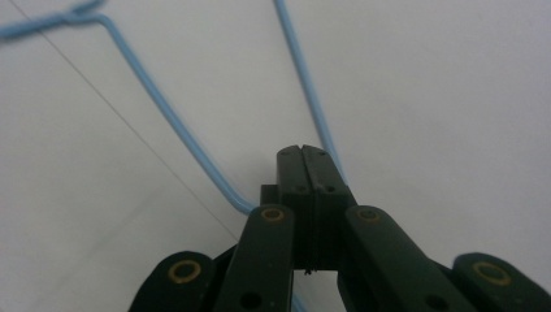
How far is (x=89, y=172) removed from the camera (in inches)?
5.37

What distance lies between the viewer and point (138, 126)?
0.465 feet

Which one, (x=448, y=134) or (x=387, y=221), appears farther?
(x=448, y=134)

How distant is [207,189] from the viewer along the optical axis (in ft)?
0.440

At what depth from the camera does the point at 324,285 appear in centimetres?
12.4

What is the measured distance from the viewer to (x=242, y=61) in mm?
150

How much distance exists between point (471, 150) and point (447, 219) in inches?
1.45

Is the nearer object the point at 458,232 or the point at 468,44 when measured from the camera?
the point at 458,232

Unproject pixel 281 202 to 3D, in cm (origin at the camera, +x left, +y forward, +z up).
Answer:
(-0.2, 7.7, -1.3)

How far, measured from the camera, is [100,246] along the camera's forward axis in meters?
0.128

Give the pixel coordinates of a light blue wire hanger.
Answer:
(161, 102)

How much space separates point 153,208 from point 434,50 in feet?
0.542

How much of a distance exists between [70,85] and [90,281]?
99 millimetres

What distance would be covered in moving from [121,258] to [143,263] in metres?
0.011

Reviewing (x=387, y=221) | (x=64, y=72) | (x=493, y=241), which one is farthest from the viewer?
(x=64, y=72)

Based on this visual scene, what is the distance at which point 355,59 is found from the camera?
0.150 meters

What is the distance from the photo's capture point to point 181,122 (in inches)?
5.56

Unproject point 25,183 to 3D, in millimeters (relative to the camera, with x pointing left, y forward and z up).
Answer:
(120, 135, -14)
